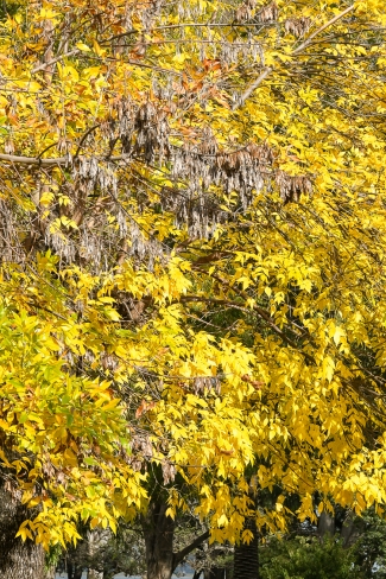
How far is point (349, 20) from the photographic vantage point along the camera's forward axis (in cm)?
1100

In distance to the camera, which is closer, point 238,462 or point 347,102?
point 238,462

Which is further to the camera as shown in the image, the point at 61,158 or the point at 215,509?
the point at 215,509

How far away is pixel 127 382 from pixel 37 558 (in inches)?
78.0

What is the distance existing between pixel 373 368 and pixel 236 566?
22515 mm

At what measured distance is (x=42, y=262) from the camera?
7998 millimetres

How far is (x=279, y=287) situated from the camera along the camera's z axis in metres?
10.5

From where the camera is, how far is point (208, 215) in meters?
8.48

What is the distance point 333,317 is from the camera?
35.4ft

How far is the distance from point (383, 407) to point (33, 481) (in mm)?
4634

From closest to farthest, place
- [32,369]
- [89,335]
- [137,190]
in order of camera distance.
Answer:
[32,369] → [89,335] → [137,190]

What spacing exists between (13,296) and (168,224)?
180cm

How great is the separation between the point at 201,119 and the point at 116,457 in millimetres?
2479

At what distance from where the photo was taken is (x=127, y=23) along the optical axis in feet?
28.4

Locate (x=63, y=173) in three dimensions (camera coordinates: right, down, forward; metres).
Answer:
(-0.90, -0.80, 8.28)

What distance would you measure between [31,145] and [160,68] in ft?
3.48

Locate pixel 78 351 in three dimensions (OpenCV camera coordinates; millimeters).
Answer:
(-693, 379, 7199)

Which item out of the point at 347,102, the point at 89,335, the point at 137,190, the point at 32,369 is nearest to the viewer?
the point at 32,369

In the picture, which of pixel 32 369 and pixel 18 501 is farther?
pixel 18 501

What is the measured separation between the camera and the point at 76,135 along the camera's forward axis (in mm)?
8333

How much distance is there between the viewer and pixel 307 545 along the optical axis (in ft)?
128

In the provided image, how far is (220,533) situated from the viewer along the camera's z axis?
10.4 m

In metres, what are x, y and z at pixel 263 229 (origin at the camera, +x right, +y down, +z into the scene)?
(0.62, -0.53, 10.61)
